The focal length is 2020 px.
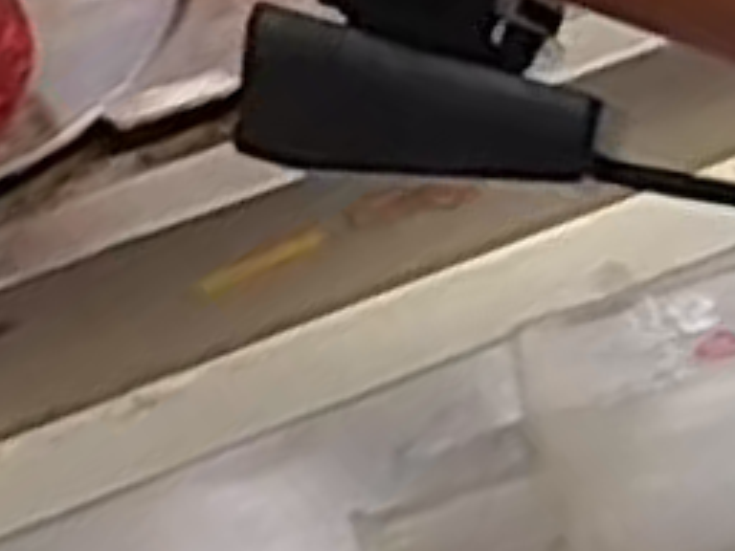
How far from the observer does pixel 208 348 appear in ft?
2.017

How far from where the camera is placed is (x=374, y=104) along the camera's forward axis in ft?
1.260

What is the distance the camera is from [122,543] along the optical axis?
0.557 m

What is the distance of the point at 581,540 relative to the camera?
1.660 ft

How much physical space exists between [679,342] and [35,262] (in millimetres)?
182

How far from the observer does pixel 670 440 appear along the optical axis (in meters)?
0.511

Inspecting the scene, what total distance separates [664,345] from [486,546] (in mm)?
70

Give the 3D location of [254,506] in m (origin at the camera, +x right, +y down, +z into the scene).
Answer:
(-0.031, 0.064, 0.559)

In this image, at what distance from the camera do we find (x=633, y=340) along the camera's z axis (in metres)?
0.522

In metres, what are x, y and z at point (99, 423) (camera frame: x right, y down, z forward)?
(-0.079, 0.044, 0.607)

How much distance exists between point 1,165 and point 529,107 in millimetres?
267

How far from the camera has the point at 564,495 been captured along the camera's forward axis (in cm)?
50.7

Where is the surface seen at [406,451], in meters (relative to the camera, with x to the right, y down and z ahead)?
(0.011, 0.049, 0.565)

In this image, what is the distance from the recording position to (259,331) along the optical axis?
61.6cm

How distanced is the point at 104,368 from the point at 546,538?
16.4 centimetres

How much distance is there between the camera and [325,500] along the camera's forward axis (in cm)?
55.9
